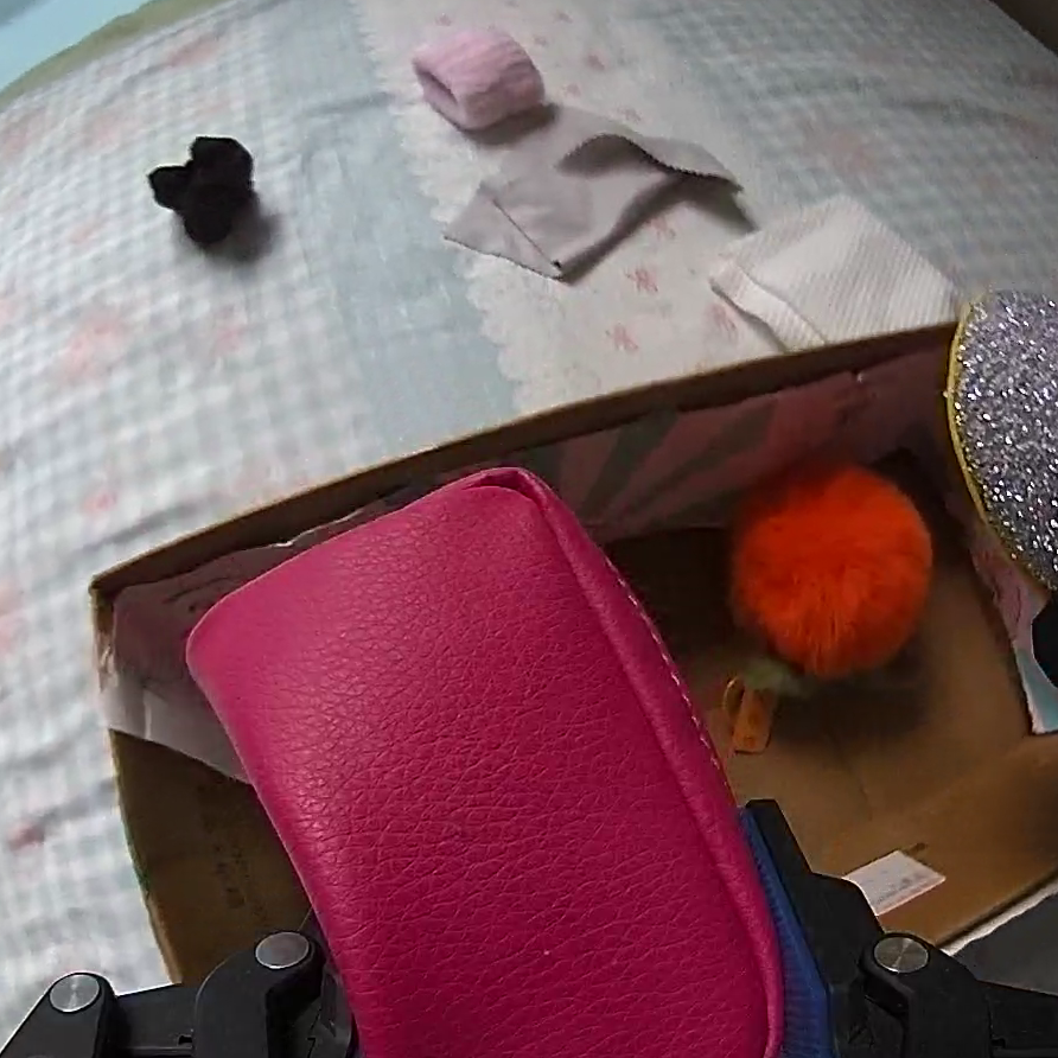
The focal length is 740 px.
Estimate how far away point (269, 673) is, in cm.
8.8
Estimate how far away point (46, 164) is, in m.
0.33
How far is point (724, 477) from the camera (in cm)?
24.5
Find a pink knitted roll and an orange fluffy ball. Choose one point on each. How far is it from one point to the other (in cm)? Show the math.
Pink knitted roll: at (478, 77), depth ~ 30.3 cm
Orange fluffy ball: at (828, 543), depth ~ 22.4 cm
Difference across the image ~ 29.8 cm
Depth difference = 30.3 - 22.4 = 7.9 cm
Distance = sqrt(difference across the image**2 + depth difference**2) = sqrt(29.8**2 + 7.9**2) = 30.8 cm
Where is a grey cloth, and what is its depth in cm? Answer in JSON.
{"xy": [584, 179], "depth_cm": 32.5}
